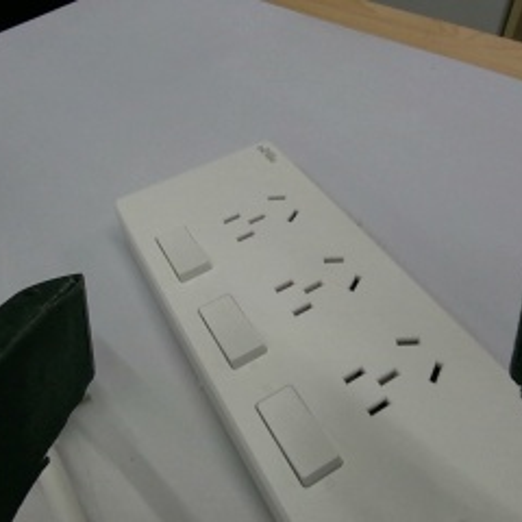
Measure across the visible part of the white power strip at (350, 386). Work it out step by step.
Physical size ≈ 8.5 cm
Endpoints: (254, 476), (436, 307)
Size in pixels = √((436 − 254)² + (476 − 307)²) = 248 px
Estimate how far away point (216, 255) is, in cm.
19.3
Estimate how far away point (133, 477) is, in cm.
16.2
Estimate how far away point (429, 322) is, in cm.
16.6
